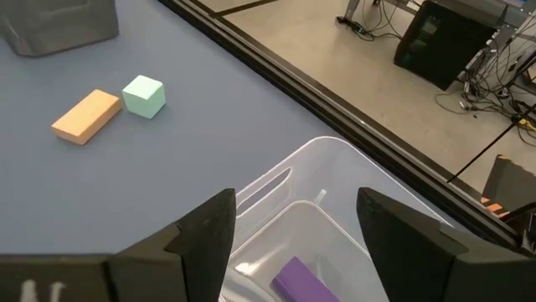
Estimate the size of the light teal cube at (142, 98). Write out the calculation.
Physical size ≈ 4.2 cm
Opposite edges: (137, 114), (150, 78)
Apparent size = √((150 − 137)² + (114 − 78)²) = 38 px
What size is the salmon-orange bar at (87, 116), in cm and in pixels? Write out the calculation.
Physical size ≈ 6.3 cm
Opposite edges: (63, 138), (114, 95)
Apparent size = √((114 − 63)² + (138 − 95)²) = 67 px
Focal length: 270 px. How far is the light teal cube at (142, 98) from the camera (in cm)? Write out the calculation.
Depth = focal length × physical size / apparent size = 270 × 4.2 / 38 = 29.8 cm
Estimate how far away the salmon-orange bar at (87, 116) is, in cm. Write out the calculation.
Depth = focal length × physical size / apparent size = 270 × 6.3 / 67 = 25.4 cm
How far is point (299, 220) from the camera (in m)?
0.251
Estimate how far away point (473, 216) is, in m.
0.269
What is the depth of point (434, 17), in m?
1.826
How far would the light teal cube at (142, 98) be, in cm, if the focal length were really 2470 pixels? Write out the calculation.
Depth = focal length × physical size / apparent size = 2470 × 4.2 / 38 = 273.0 cm
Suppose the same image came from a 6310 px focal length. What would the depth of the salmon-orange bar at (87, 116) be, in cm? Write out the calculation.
Depth = focal length × physical size / apparent size = 6310 × 6.3 / 67 = 593.3 cm
